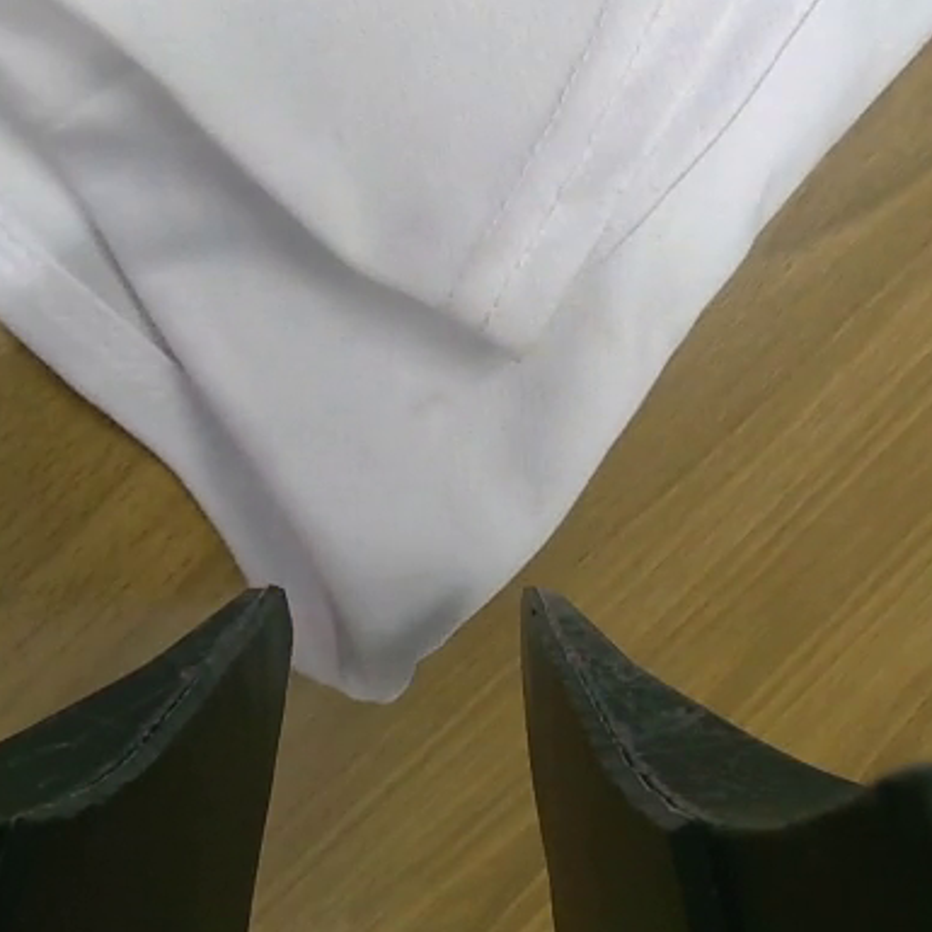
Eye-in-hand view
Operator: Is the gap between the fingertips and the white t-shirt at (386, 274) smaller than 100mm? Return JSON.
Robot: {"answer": true}
